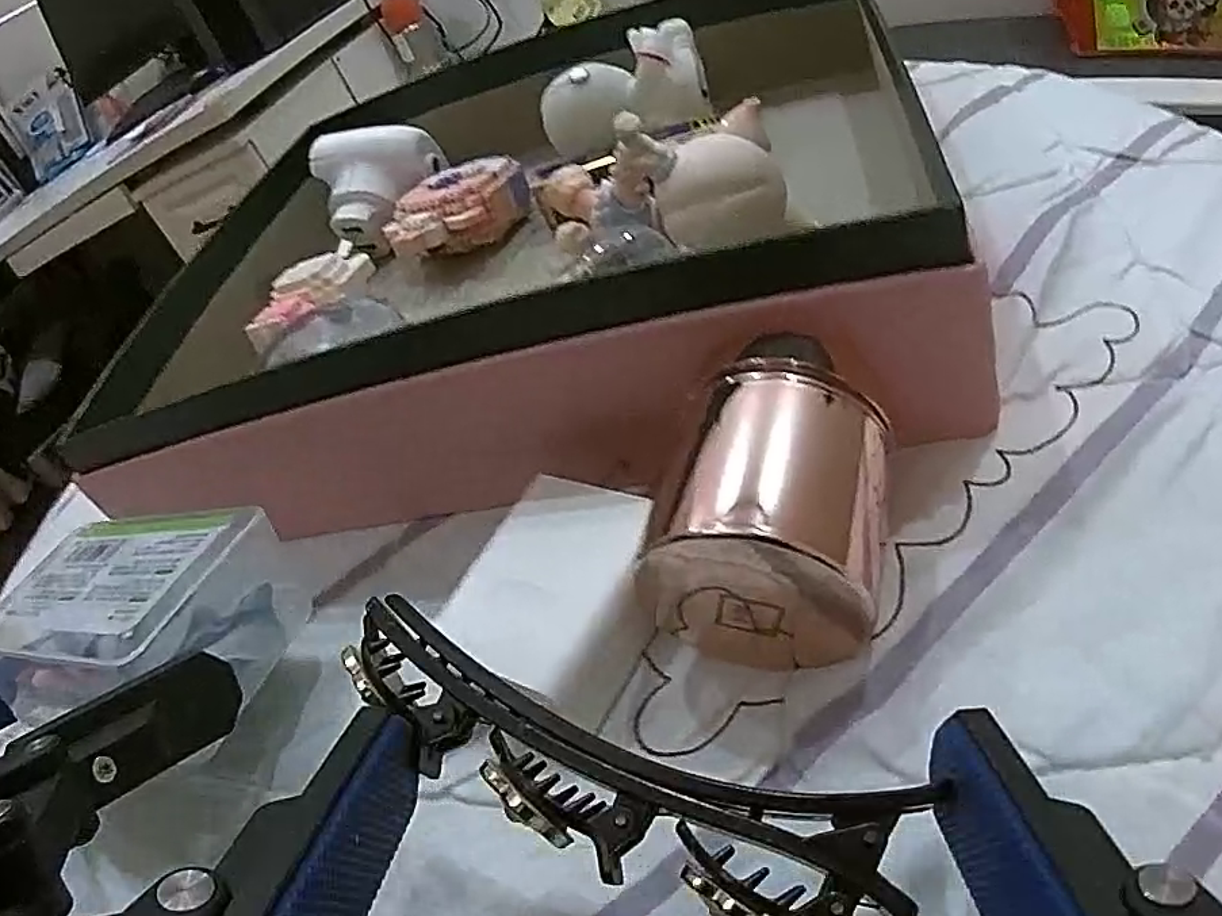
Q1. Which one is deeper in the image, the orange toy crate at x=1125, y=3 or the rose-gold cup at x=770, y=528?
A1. The orange toy crate.

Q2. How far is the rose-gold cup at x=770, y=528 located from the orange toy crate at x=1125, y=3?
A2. 115.5 centimeters.

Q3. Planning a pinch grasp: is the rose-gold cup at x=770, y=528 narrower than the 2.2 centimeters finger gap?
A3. No.

